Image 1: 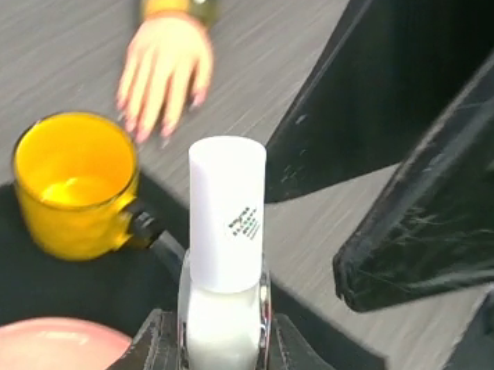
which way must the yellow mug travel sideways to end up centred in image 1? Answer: right
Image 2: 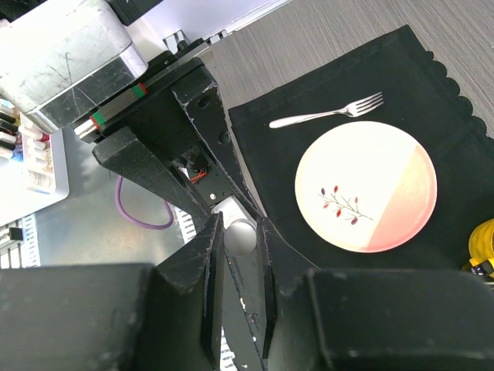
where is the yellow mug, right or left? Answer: right
